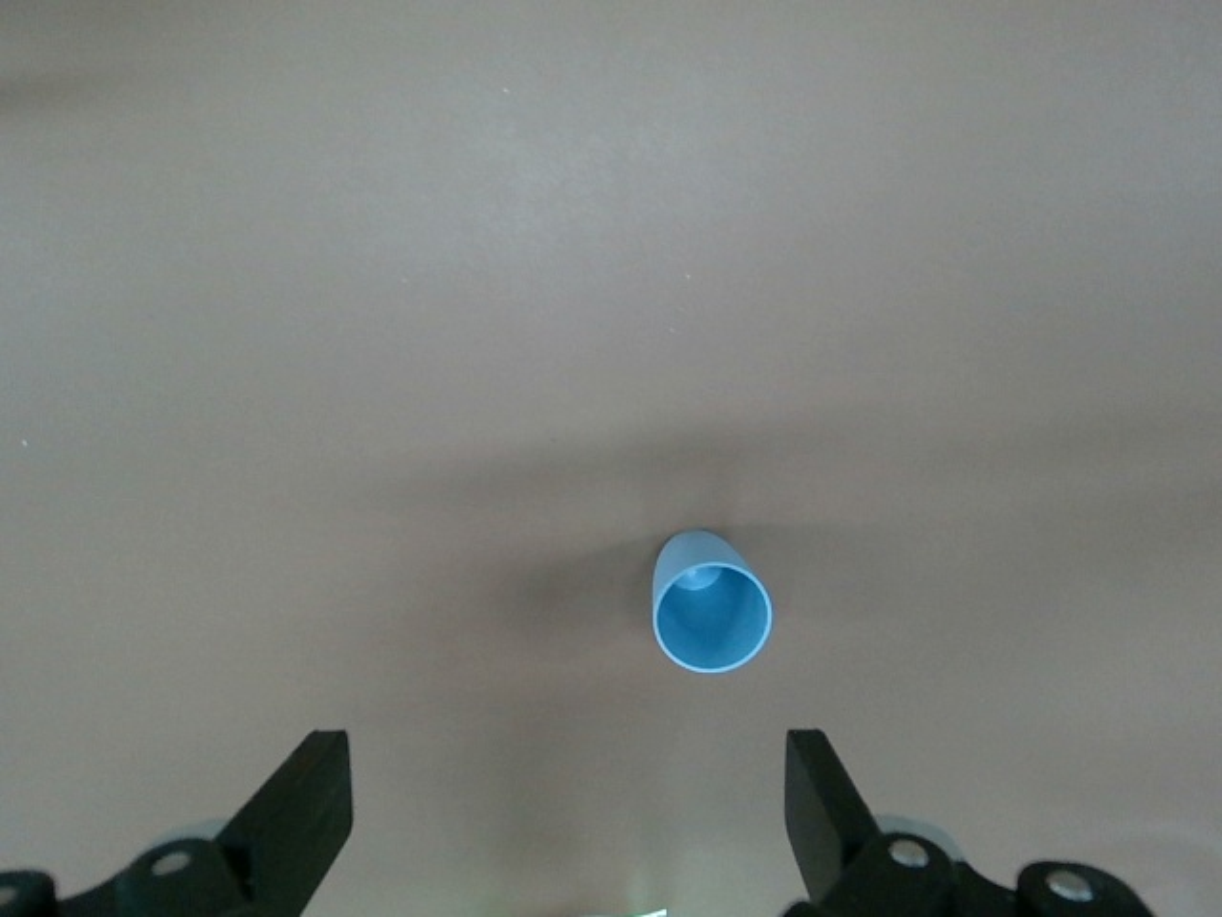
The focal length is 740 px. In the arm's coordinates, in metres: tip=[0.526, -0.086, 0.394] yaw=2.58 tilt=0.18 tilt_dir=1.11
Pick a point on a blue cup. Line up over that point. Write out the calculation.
Blue cup: at (711, 602)
Where the gripper would land: (593, 410)
Gap right in the picture ≈ 0.087 m
Gap up in the picture ≈ -0.147 m
Picture right, in the arm's axes = (cos(yaw), sin(yaw)) = (cos(2.58), sin(2.58)) = (-0.846, 0.533)
Picture up, in the arm's axes = (-sin(yaw), cos(yaw)) = (-0.533, -0.846)
Move = gap right · picture right + gap up · picture up = 0.087 · (-0.846, 0.533) + (-0.147) · (-0.533, -0.846) = (0.005, 0.171) m
New position = tip + move = (0.526, -0.086) + (0.005, 0.171) = (0.531, 0.085) m
Distance to move = √(0.005² + 0.171²) = 0.171 m
Already lined up (within 0.02 m)? 0.171 ≥ 0.02, so no
